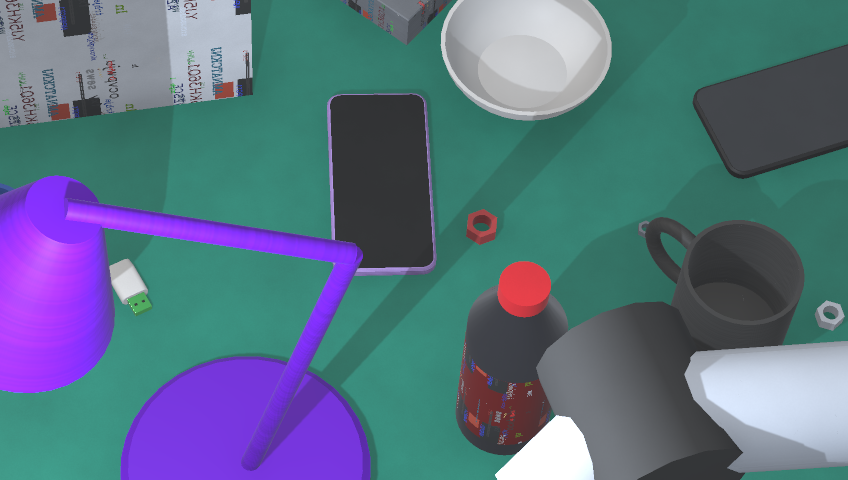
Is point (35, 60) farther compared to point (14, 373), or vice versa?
point (35, 60)

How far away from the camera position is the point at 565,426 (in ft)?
3.654

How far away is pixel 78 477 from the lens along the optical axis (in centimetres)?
145.6

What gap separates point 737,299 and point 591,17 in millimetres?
227

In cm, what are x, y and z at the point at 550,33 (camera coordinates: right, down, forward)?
(8.8, -14.4, 164.1)

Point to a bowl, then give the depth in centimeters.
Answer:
(526, 54), 163.5 centimeters

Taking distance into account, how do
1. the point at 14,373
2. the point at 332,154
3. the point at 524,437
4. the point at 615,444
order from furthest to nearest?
1. the point at 332,154
2. the point at 524,437
3. the point at 14,373
4. the point at 615,444

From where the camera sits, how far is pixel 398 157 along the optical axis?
1.580 metres

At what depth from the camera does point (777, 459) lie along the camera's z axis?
1101mm

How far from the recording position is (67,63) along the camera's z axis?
153.8 cm

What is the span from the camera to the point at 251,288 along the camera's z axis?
153.2cm

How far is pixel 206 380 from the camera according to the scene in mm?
1475

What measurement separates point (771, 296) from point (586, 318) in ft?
0.398

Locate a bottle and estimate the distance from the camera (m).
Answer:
(508,360), 1.378 m

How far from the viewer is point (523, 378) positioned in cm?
139.0

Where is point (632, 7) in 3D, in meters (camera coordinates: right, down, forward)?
(0.148, -0.165, 1.666)

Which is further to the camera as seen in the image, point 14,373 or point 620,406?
point 14,373

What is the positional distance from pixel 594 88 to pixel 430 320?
199mm

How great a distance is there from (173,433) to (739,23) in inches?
20.14
